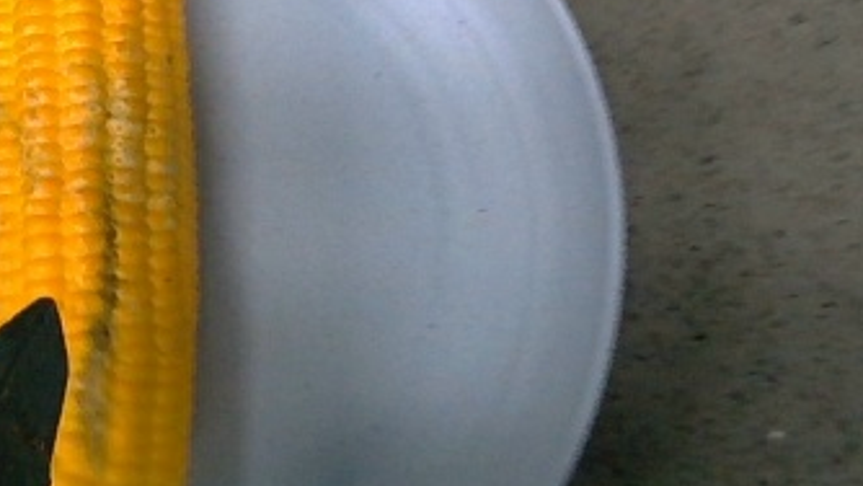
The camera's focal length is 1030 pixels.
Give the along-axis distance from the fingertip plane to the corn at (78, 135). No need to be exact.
Roughly 9cm ahead of the tips.
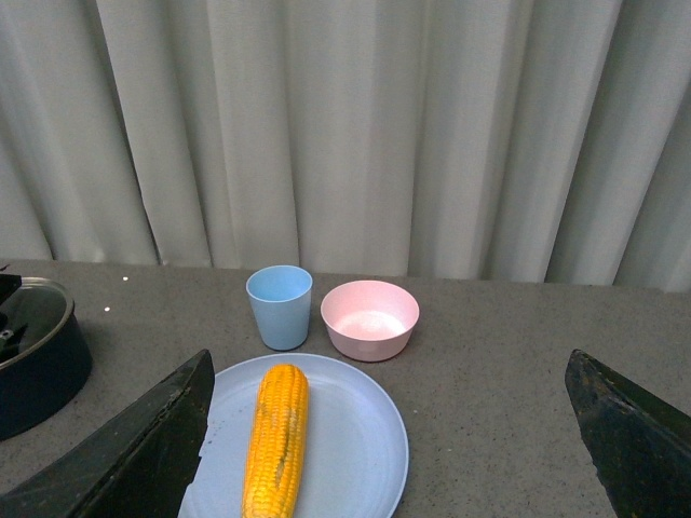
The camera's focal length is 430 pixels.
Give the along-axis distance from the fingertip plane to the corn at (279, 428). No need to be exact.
Roughly 17cm ahead of the tips.
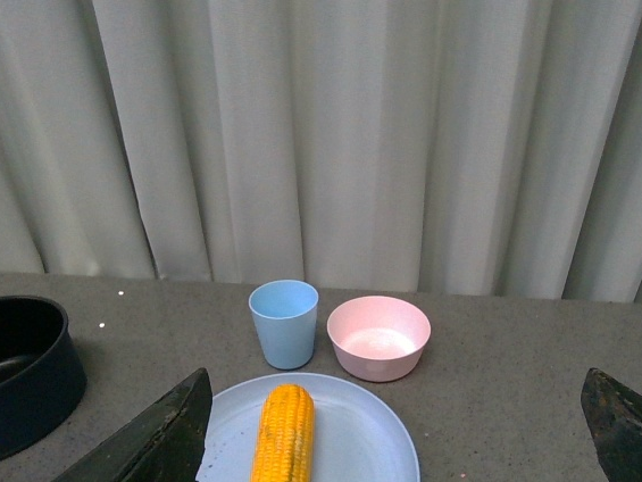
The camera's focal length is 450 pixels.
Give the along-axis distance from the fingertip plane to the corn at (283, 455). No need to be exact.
Roughly 17cm ahead of the tips.
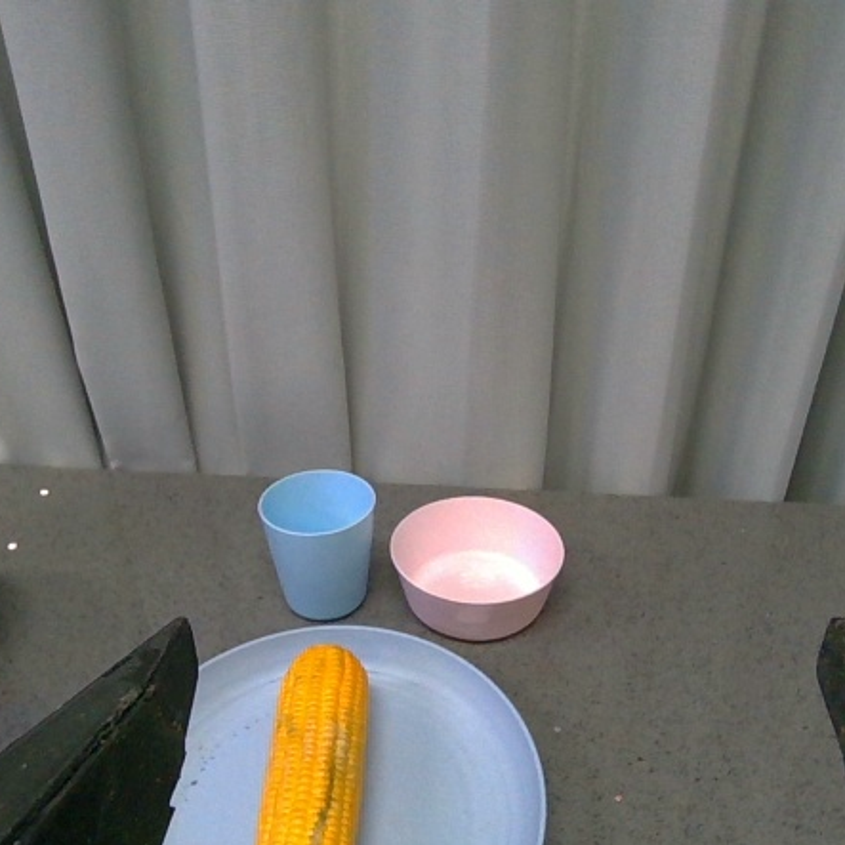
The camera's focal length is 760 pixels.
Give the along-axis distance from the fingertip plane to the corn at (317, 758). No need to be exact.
Roughly 17cm ahead of the tips.
